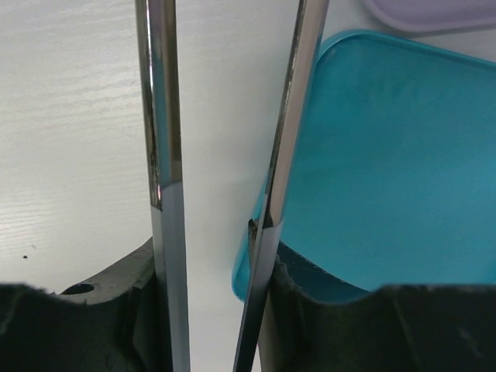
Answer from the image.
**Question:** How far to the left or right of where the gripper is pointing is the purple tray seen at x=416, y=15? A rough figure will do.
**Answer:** right: 0.09m

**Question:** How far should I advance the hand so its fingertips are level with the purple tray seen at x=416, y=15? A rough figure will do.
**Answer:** 0.07m

